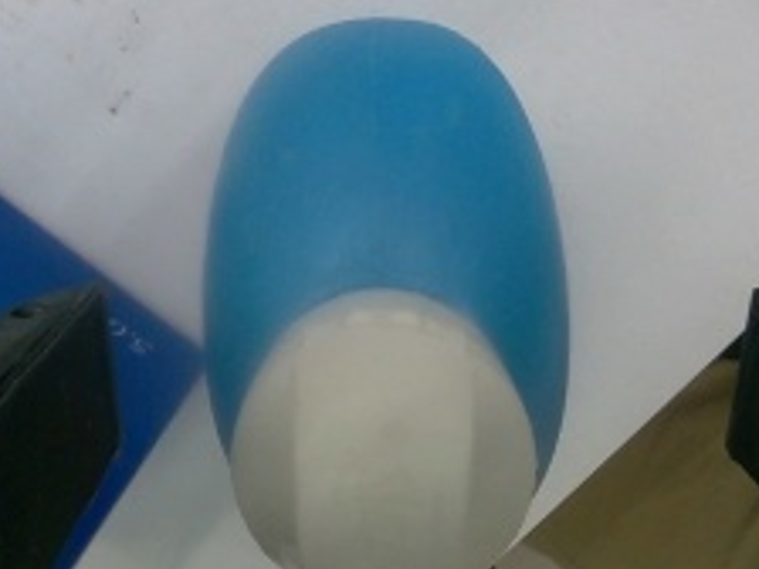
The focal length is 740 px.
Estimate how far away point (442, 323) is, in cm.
7.6
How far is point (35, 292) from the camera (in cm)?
22.5
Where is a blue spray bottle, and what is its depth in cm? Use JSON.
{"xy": [387, 299], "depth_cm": 7.9}
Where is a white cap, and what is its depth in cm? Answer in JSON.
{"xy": [381, 458], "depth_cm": 6.6}
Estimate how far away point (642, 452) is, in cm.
38.7
